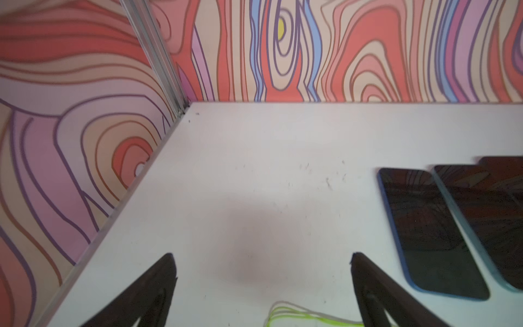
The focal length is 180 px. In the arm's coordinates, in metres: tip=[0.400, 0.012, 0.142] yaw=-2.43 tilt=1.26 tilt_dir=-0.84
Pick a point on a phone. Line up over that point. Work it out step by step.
Phone: at (438, 263)
Going straight down, the gripper lands at: (269, 309)
Error right in the picture ≈ 0.183 m
Error up in the picture ≈ 0.033 m
Picture right, in the arm's axes = (cos(yaw), sin(yaw)) = (cos(-2.43), sin(-2.43)) = (-0.757, -0.653)
Picture up, in the arm's axes = (-sin(yaw), cos(yaw)) = (0.653, -0.757)
Move = error right × picture right + error up × picture up = 0.183 × (-0.757, -0.653) + 0.033 × (0.653, -0.757) = (-0.117, -0.144) m
Goal = tip + move = (0.400, 0.012) + (-0.117, -0.144) = (0.283, -0.132) m
Distance to move = √((-0.117)² + (-0.144)²) = 0.186 m
Lined up before the move (within 0.02 m)? 0.186 ≥ 0.02, so no
